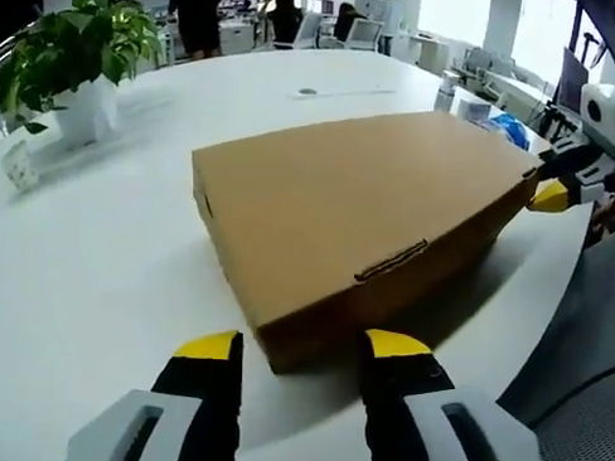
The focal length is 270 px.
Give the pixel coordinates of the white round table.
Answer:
(67, 281)

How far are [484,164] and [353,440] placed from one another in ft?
0.752

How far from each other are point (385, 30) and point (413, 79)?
2892 millimetres

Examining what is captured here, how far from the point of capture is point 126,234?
0.790 feet

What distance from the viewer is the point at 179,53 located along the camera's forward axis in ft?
7.201

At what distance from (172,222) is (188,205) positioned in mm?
28

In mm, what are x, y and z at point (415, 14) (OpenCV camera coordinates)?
(2241, -4342, 3739)

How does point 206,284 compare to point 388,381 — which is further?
point 206,284

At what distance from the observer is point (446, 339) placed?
190 mm

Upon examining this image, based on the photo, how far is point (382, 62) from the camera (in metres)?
0.897

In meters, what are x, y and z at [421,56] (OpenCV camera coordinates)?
(2.111, -3.140, 3.759)

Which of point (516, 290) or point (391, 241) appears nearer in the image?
point (391, 241)

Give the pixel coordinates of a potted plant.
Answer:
[80, 42]

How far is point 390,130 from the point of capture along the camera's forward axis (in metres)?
0.204

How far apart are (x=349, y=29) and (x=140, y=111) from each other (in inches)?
112.16

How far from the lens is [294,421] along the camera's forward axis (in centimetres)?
14.7

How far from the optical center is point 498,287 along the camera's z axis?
0.731ft

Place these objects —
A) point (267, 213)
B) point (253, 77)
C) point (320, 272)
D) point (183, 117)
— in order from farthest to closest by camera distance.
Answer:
point (253, 77) > point (183, 117) > point (267, 213) > point (320, 272)

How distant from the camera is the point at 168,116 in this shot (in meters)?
0.445

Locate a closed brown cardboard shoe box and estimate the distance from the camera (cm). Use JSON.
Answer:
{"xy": [357, 212], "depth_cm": 13.1}
